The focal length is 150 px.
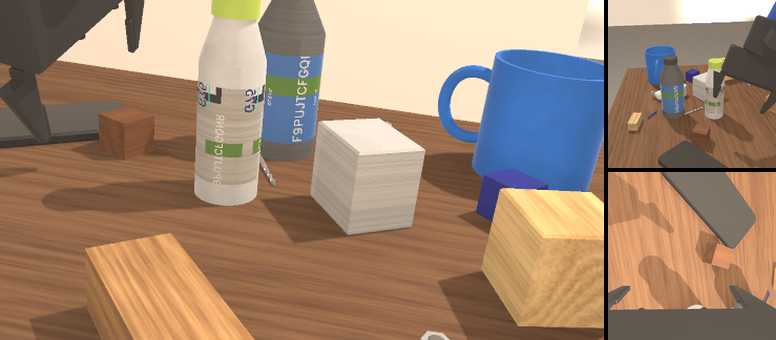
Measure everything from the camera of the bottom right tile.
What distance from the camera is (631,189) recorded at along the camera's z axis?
175 mm

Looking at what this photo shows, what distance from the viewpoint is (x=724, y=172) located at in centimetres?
20.6

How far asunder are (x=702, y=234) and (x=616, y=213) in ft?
0.365

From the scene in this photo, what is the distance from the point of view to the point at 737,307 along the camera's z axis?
0.239 meters

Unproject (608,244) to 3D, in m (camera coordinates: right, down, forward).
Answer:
(-0.095, -0.013, 0.172)

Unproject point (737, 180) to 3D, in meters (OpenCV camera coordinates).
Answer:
(0.071, -0.118, 0.225)

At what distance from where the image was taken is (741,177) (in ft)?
0.744

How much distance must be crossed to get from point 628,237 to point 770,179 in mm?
249

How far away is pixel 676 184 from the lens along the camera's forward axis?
18.4 cm

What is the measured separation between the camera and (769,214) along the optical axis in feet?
0.836

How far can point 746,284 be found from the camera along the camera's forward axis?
252 mm

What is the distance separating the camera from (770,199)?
0.830ft

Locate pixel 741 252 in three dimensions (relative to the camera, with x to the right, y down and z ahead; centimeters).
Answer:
(8.4, -0.6, 24.1)

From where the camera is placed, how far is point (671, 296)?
0.672ft
